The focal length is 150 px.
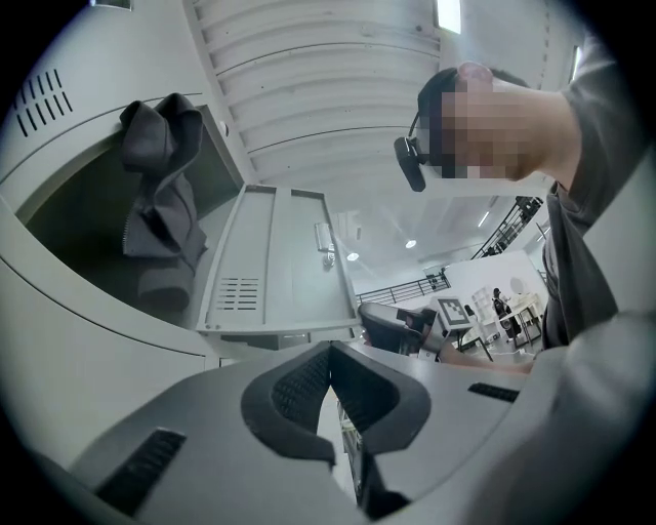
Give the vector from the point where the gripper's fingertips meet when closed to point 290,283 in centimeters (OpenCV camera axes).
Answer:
(-7.6, -1.5, 16.4)

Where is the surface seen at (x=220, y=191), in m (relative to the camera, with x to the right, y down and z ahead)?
(-0.325, -0.216, 0.393)

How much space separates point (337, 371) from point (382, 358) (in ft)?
0.111

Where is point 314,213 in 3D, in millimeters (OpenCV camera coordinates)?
(-40, -139, 432)

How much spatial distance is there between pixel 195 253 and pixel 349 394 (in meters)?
0.313

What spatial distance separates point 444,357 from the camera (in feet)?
0.608

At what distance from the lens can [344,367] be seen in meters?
0.084

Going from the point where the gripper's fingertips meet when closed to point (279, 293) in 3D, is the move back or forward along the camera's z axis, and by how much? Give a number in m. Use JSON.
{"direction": "forward", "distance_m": 0.147}

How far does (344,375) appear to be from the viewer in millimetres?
84

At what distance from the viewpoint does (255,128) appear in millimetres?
1010

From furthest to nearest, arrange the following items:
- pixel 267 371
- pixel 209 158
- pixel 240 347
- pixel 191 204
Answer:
pixel 209 158 > pixel 240 347 > pixel 191 204 > pixel 267 371

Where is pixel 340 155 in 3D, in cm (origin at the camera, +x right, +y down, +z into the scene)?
(12.3, -104.1, 133.4)

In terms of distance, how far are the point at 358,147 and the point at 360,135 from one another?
11.0 cm

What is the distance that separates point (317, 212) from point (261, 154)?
4.225ft

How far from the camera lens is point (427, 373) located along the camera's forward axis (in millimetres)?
56

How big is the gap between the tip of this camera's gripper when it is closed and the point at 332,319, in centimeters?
15.7

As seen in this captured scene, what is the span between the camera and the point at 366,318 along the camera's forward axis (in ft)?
0.798

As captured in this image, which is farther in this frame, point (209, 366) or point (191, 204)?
point (191, 204)

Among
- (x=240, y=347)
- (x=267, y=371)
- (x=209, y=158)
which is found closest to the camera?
(x=267, y=371)

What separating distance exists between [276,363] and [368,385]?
50 mm

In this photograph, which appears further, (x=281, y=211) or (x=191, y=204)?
(x=281, y=211)

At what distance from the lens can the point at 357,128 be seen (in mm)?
1137

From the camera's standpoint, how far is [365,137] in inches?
47.58

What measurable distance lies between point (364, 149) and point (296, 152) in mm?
652

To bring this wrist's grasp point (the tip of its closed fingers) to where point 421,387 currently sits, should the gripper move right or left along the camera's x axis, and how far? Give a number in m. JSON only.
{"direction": "right", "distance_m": 0.031}

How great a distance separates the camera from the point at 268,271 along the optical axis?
27.6 cm

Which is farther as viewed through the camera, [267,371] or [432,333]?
[432,333]
